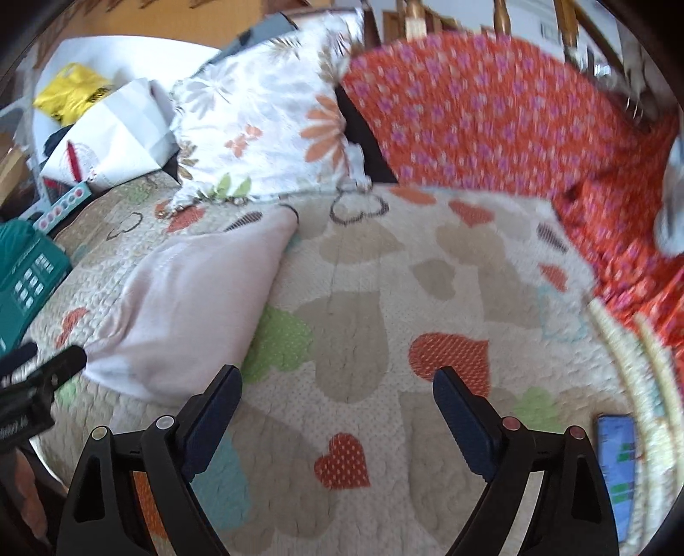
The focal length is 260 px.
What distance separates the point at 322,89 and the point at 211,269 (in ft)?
1.22

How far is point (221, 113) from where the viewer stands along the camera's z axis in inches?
16.13

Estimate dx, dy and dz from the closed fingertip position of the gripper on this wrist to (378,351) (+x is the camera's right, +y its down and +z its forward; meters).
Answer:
(0.036, 0.016, 0.103)

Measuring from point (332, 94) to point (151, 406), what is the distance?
1.755ft

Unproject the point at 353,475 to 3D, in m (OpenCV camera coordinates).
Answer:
(0.011, 0.127, 0.152)

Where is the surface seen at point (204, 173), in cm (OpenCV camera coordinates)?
(-27.7, -25.2, 45.7)

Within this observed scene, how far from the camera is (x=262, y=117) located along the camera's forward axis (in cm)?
39.7

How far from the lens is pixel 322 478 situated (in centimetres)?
15.2

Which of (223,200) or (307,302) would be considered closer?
(307,302)

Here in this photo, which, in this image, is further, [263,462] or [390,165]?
[390,165]

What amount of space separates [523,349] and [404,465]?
0.566 feet

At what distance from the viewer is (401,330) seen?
0.25 m

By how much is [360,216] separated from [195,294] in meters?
0.27

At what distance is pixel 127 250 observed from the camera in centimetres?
38.8

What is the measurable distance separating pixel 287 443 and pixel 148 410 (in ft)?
0.47

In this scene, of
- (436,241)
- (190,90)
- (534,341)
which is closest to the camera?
(534,341)

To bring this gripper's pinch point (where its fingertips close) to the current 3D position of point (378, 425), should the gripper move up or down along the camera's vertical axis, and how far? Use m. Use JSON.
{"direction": "down", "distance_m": 0.064}

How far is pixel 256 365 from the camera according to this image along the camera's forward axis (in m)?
0.22

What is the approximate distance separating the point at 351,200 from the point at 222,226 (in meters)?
0.23

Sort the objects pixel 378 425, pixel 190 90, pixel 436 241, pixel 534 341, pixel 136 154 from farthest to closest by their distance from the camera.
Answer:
pixel 136 154
pixel 190 90
pixel 436 241
pixel 534 341
pixel 378 425

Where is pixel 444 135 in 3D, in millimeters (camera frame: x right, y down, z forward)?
(216, -321, 433)

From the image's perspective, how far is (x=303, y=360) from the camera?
22.5 centimetres

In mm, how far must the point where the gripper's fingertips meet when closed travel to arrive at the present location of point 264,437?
103

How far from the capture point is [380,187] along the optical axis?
48.2 cm

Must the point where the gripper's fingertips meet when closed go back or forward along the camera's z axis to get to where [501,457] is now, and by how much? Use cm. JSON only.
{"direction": "back", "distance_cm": 7.5}

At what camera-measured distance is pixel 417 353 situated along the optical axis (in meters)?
0.23

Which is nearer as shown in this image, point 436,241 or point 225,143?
point 436,241
